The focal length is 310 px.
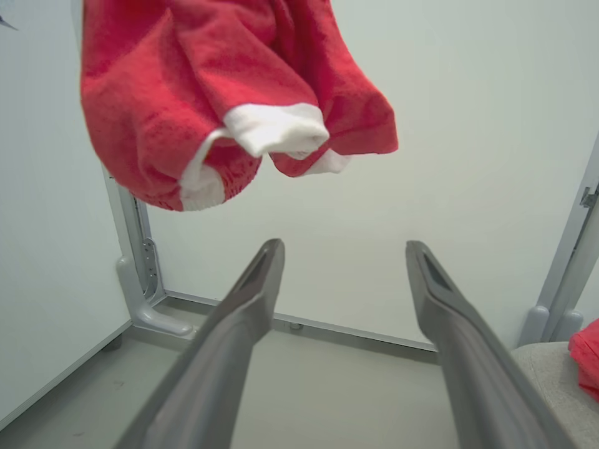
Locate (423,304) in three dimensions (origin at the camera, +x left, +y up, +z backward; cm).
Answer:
(-3.5, -2.2, -8.2)

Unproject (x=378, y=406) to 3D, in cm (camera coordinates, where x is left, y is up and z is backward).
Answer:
(-17.3, -40.0, -65.1)

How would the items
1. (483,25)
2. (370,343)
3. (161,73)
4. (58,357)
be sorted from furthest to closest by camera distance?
1. (370,343)
2. (58,357)
3. (483,25)
4. (161,73)

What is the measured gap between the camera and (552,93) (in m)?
0.470

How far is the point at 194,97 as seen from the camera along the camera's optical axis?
4.91 inches

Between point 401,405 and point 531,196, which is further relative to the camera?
point 401,405

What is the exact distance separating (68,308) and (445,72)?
33.45 inches

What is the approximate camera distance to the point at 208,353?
6.8 cm

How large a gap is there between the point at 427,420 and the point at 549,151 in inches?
23.24

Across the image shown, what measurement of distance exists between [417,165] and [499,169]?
15.4 cm

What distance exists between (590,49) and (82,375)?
47.76 inches

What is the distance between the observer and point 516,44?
462 mm

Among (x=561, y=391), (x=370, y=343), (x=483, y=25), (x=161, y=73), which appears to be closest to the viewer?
(x=161, y=73)

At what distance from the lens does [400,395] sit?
26.52 inches

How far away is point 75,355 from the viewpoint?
0.669 metres

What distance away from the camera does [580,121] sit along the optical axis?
46.9cm

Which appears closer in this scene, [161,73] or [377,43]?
[161,73]

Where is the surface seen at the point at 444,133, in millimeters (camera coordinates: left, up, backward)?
(-275, 173, -549)

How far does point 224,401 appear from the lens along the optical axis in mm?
65

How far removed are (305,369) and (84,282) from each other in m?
0.522

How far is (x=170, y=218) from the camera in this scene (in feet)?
2.695

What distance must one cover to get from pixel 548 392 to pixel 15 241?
0.801 meters

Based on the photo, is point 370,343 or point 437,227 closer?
point 437,227
